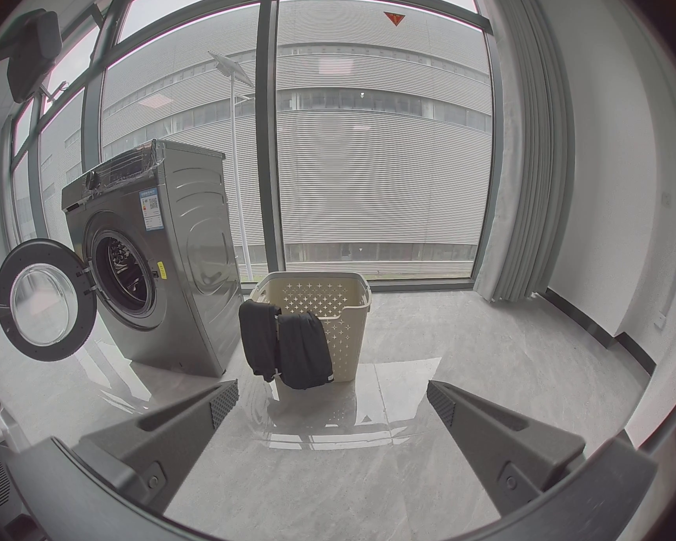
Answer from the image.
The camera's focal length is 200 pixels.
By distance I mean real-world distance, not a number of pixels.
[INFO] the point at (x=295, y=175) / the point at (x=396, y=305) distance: 996 millimeters
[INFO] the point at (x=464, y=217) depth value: 1305 millimeters
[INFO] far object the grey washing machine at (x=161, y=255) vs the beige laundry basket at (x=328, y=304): the beige laundry basket
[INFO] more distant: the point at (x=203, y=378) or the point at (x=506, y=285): the point at (x=506, y=285)
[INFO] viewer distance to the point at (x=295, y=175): 1132 millimeters
